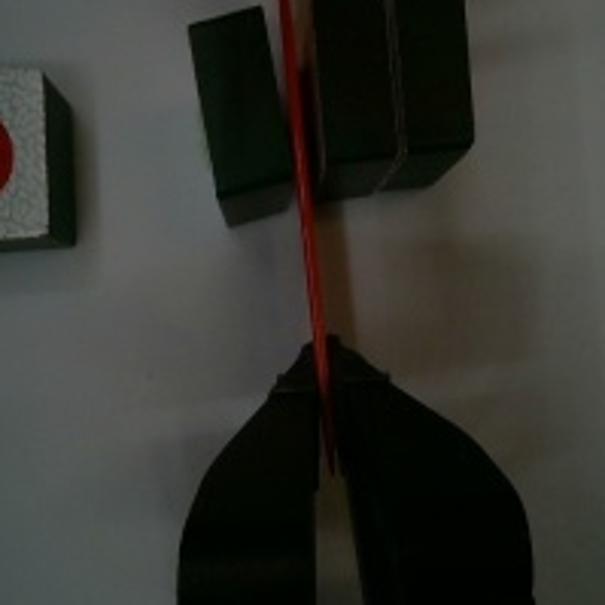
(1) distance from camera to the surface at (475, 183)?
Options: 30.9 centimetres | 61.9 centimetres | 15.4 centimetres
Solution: 15.4 centimetres
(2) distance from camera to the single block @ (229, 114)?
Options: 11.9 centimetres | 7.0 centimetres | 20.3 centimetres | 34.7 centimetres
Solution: 11.9 centimetres
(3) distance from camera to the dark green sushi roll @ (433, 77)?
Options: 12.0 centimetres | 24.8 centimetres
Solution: 12.0 centimetres
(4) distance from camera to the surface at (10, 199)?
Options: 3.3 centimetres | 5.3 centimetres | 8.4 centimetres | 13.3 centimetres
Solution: 13.3 centimetres
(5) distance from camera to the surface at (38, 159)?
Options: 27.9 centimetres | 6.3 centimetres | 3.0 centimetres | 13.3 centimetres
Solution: 13.3 centimetres
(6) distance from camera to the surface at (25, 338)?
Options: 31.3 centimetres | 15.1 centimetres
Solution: 15.1 centimetres
